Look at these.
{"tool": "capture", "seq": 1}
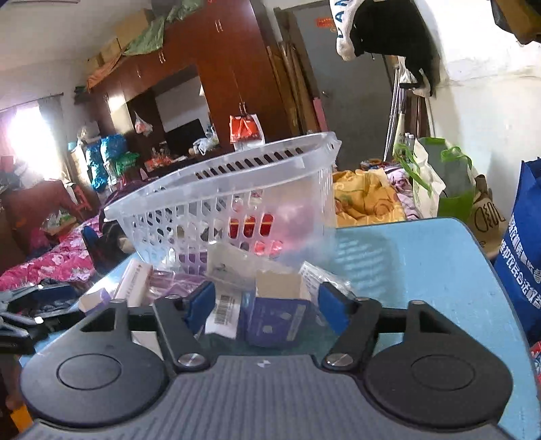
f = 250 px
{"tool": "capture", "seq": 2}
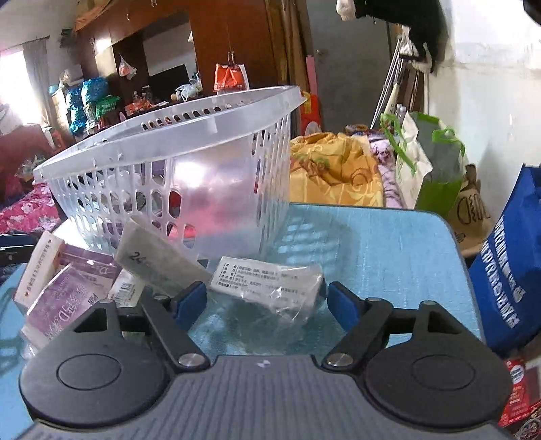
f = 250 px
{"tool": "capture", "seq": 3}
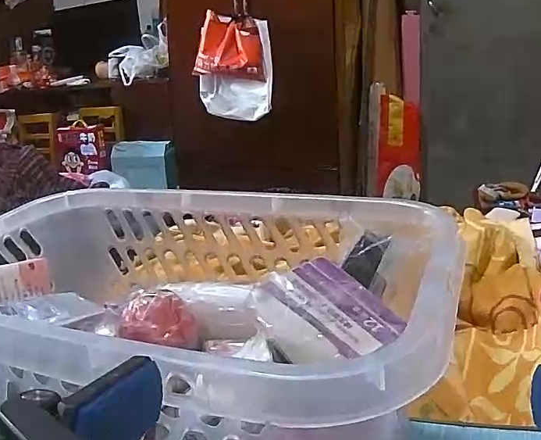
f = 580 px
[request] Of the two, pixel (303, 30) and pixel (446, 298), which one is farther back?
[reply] pixel (303, 30)
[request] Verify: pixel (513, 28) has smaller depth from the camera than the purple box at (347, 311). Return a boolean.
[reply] false
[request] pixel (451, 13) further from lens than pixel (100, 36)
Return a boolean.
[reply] false
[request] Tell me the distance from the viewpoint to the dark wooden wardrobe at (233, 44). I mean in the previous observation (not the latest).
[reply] 185.5 cm
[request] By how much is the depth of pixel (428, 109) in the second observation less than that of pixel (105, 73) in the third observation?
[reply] 169.2 cm
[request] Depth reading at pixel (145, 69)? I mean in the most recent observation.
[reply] 264.0 cm
